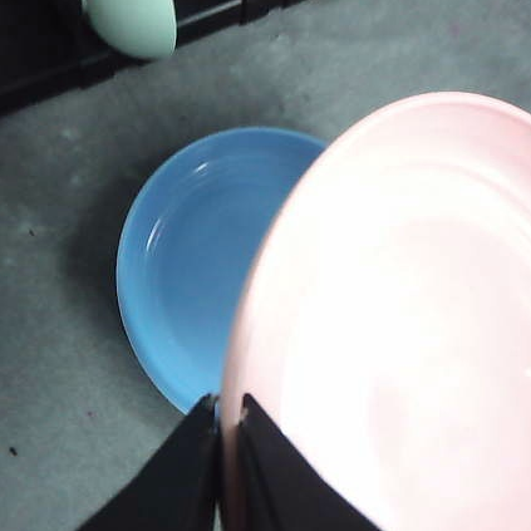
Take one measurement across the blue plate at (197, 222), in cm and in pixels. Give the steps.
Real size ≈ 16.1 cm
Edges: (144, 368), (249, 128)
Apparent size = √((249 − 144)² + (368 − 128)²) = 262 px
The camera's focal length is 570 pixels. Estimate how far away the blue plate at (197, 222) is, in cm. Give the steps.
Distance = focal length × real size ÷ apparent size = 570 × 16.1 ÷ 262 = 35.0 cm
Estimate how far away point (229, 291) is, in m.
0.359
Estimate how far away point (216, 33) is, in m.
0.406
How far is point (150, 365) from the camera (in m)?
0.321
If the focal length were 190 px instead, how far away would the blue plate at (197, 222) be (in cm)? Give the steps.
Distance = focal length × real size ÷ apparent size = 190 × 16.1 ÷ 262 = 11.7 cm
